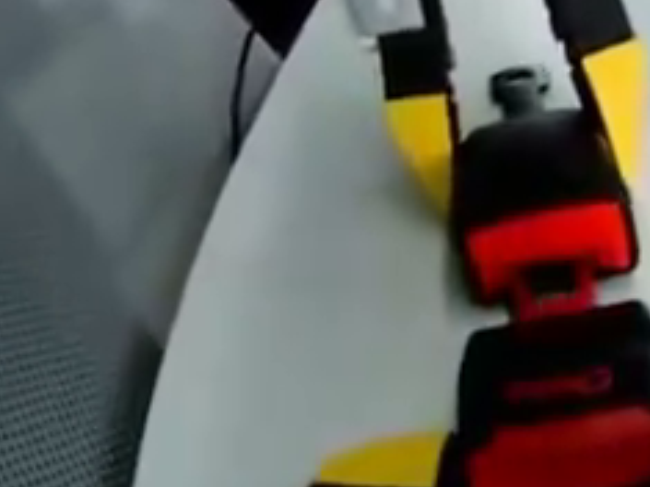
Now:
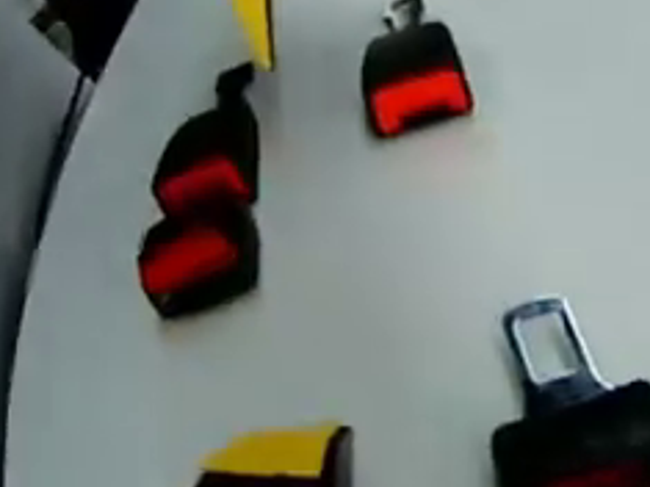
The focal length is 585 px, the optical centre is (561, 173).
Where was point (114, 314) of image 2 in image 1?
[356, 429]
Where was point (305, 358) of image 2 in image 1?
out of view
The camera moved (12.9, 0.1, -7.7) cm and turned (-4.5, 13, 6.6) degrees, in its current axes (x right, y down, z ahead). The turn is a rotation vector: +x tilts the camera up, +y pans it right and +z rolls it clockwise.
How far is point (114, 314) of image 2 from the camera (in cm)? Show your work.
Same point in image 1: (356, 429)
Lens distortion: too large to triangulate
Depth ≈ 20.7 cm
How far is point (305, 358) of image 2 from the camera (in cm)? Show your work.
Same point in image 1: out of view, so can't triangulate
Depth ≈ 18.8 cm
